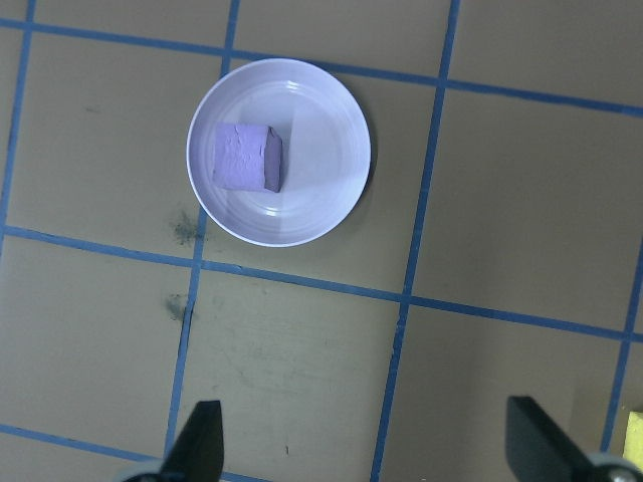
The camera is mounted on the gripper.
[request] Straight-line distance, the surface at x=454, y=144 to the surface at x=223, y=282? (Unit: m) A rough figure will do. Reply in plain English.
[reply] The actual distance between the surface at x=454, y=144 and the surface at x=223, y=282 is close to 0.30 metres.
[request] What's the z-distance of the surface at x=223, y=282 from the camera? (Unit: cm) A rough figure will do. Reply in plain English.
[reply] From the viewpoint of this photo, the surface at x=223, y=282 is 53 centimetres away.
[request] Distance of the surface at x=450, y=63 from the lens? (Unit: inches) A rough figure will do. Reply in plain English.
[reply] The surface at x=450, y=63 sits 20 inches from the camera.
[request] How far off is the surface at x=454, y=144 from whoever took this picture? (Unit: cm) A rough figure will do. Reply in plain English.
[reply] The distance from the camera to the surface at x=454, y=144 is 51 centimetres.
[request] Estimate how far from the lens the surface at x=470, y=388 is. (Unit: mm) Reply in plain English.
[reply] From the viewpoint of this photo, the surface at x=470, y=388 is 514 millimetres away.
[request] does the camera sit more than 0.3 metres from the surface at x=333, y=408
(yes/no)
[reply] yes
